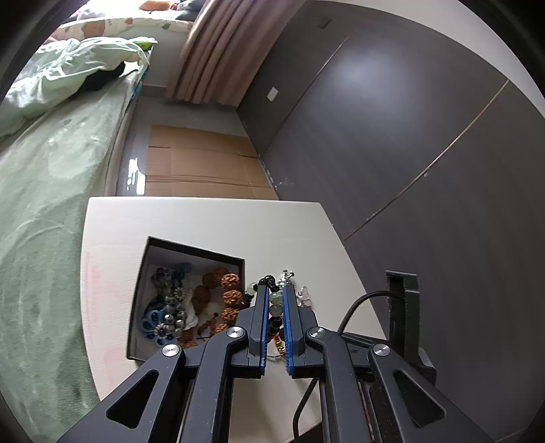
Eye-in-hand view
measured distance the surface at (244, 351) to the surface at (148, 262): 0.17 meters.
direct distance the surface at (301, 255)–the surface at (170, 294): 0.22 meters.
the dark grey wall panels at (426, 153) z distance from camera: 0.50 meters.
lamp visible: No.
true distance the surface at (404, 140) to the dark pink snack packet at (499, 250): Not in this picture.
